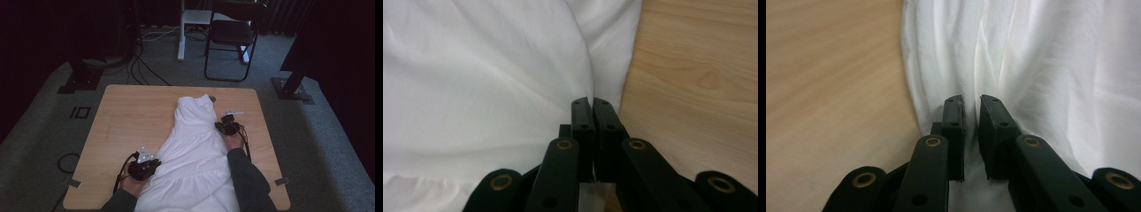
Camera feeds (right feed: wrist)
- camera to the spot at (911, 109) distance pls
Tell me briefly.
- 143 millimetres from the camera.
- For this image, is the spot at (991, 28) less than 80 millimetres away from the camera? (Y/N)
- N.
- More than 340 millimetres between the camera and the spot at (906, 55)? (Y/N)
- N.
- Camera-to-spot at (960, 38) range? Tell me briefly.
- Looks like 143 millimetres.
- depth of the spot at (907, 47)
Tell me briefly.
- Its depth is about 165 millimetres.
- Checking: how far is the spot at (945, 70) from my camera right now? Tell me briefly.
- Approximately 142 millimetres.
- camera to the spot at (1055, 55) distance pls
Tell me briefly.
- It's roughly 156 millimetres from the lens.
